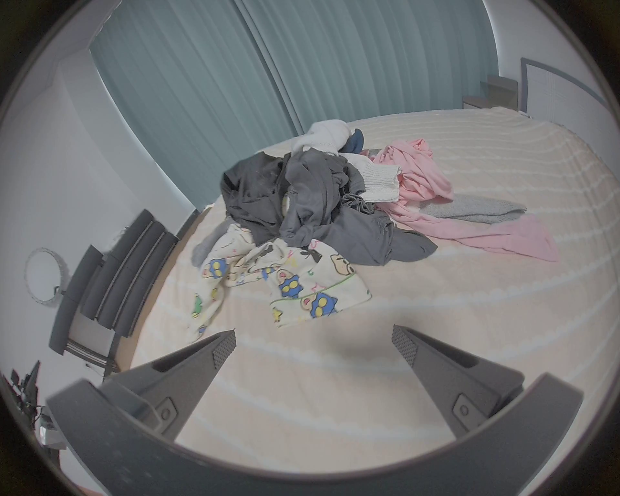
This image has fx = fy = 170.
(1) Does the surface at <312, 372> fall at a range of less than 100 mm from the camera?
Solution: no
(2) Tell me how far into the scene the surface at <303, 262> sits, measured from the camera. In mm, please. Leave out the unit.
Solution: 251
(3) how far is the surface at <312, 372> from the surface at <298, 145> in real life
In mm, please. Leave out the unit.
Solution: 355
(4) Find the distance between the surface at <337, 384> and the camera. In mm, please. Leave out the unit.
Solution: 161
